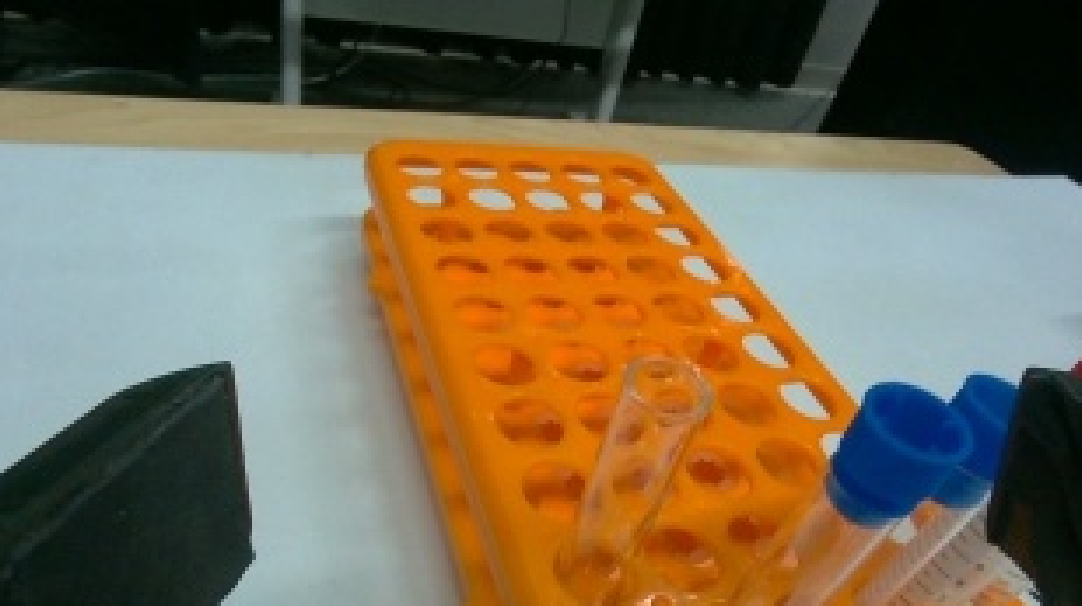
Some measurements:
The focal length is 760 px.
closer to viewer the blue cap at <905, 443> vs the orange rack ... The blue cap
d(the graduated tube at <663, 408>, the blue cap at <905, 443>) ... 4 cm
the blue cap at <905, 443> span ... 2 cm
